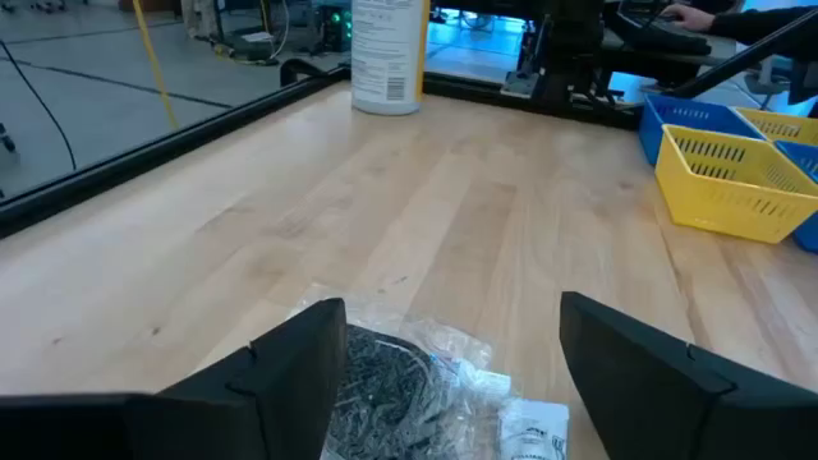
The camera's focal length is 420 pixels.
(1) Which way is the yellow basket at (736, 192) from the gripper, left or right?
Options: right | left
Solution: right
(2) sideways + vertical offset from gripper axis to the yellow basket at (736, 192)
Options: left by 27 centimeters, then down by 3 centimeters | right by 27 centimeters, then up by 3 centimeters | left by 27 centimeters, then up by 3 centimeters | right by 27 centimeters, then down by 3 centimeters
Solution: right by 27 centimeters, then down by 3 centimeters
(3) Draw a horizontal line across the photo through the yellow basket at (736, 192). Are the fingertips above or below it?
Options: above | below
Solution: below
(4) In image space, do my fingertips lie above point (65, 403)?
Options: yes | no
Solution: yes
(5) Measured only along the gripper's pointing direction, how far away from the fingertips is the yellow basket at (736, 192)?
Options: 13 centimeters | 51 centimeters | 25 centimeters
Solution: 25 centimeters
